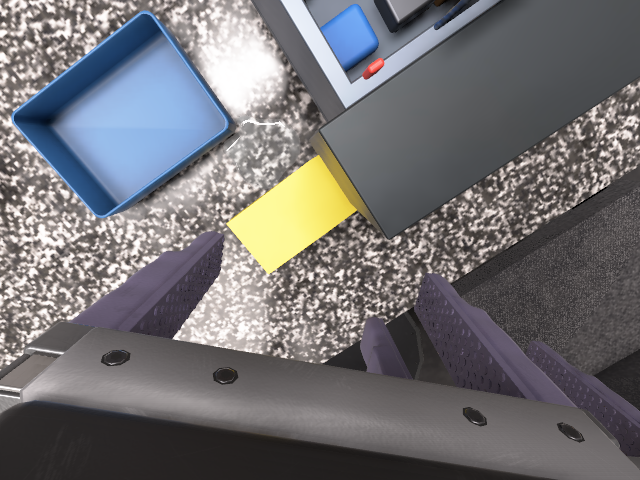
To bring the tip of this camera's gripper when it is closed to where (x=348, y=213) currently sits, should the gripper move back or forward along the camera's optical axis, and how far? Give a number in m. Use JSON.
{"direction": "forward", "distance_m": 0.219}

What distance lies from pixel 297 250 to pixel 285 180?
86 mm

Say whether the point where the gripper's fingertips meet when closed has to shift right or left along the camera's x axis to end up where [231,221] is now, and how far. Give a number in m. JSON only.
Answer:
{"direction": "left", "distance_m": 0.106}

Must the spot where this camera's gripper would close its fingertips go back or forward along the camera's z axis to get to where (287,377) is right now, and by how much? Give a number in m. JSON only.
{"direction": "back", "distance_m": 0.118}

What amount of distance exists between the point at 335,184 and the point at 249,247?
0.128m

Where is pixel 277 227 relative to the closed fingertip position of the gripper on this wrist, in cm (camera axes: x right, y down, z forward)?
(-5.2, -3.3, 21.4)

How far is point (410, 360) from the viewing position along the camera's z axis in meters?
1.113

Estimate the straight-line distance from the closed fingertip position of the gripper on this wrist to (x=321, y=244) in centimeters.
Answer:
25.5

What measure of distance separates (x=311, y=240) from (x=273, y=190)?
75 mm

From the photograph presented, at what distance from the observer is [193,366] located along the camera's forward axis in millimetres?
65

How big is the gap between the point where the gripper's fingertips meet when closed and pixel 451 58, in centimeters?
15.4

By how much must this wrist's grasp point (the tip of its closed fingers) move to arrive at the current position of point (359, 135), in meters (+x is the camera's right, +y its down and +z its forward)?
(0.024, -0.085, 0.029)

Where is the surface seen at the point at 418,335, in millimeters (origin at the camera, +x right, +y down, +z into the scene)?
(322, 312, 1091)

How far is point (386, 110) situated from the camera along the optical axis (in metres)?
0.211

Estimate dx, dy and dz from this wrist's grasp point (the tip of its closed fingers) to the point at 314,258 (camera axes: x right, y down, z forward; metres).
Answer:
(-0.009, 0.006, 0.259)

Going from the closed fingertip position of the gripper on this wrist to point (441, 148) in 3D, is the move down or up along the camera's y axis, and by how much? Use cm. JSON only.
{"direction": "up", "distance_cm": 7.9}

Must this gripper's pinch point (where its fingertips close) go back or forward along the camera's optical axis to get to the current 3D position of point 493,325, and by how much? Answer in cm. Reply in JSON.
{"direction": "back", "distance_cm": 5.0}

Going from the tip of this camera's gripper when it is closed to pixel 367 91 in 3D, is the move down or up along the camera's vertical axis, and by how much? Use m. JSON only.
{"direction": "up", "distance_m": 0.132}

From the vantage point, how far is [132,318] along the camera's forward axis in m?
0.093

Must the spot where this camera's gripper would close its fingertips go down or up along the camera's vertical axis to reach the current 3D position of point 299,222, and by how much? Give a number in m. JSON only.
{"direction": "up", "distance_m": 0.039}
